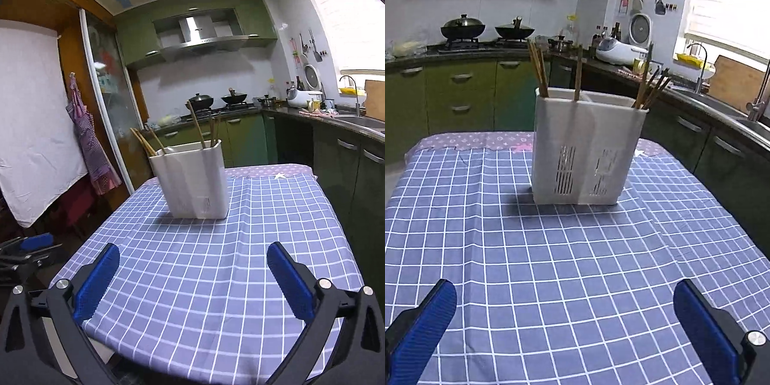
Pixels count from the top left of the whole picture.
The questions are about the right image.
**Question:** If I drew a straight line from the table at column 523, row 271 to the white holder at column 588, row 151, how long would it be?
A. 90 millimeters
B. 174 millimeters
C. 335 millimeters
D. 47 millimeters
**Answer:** B

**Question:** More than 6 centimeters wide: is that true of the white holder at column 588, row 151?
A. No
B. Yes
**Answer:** B

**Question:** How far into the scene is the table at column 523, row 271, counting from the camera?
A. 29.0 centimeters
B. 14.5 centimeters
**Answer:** A

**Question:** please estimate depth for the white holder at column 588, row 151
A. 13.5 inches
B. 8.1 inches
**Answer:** A

